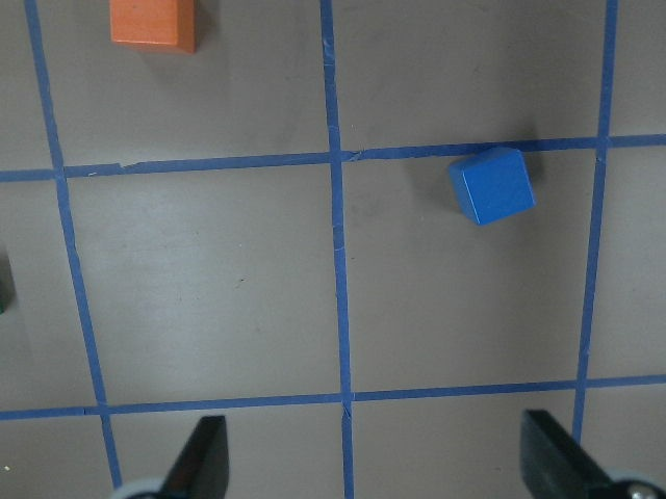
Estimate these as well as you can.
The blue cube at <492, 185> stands 5.3 cm high.
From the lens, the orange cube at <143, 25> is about 35.0 cm away.
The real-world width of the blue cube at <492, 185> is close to 5.7 cm.
